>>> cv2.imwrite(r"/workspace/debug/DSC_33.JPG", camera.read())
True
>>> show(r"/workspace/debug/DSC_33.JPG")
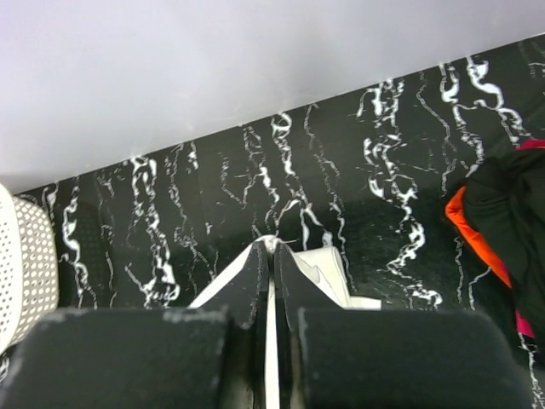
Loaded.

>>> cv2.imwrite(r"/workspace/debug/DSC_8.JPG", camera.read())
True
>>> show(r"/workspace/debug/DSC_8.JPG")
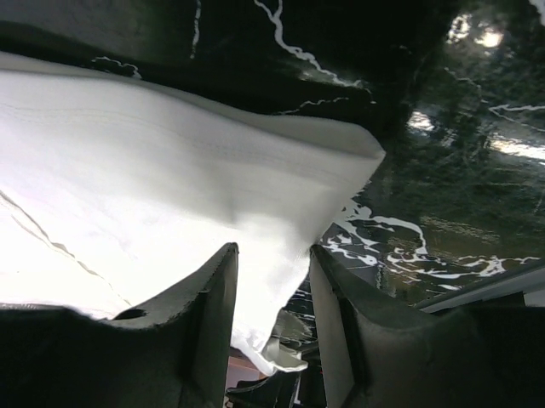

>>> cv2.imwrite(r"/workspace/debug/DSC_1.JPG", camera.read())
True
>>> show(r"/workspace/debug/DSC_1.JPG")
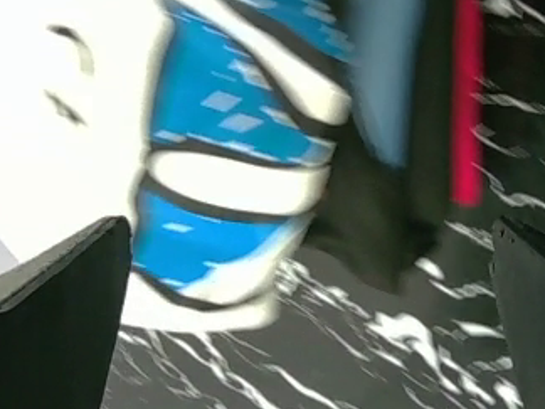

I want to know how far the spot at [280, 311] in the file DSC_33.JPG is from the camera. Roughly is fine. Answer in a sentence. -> Relative to the camera, the spot at [280, 311] in the file DSC_33.JPG sits at a depth of 8 centimeters.
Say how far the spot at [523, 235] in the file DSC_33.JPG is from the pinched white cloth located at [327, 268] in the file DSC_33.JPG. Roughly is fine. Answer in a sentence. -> The estimated distance from the pinched white cloth located at [327, 268] in the file DSC_33.JPG to the spot at [523, 235] in the file DSC_33.JPG is 19 centimeters.
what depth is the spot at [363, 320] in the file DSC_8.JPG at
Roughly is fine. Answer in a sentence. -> From where the picture was taken, the spot at [363, 320] in the file DSC_8.JPG is about 6 centimeters away.
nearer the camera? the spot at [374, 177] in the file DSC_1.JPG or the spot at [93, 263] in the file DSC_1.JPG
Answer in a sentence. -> From the camera's viewpoint, the closer of the spot at [374, 177] in the file DSC_1.JPG and the spot at [93, 263] in the file DSC_1.JPG is the spot at [93, 263] in the file DSC_1.JPG.
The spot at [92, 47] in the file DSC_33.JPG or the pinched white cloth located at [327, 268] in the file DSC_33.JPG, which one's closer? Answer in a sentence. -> Checking the pinched white cloth located at [327, 268] in the file DSC_33.JPG against the spot at [92, 47] in the file DSC_33.JPG, the one with less depth is the spot at [92, 47] in the file DSC_33.JPG.
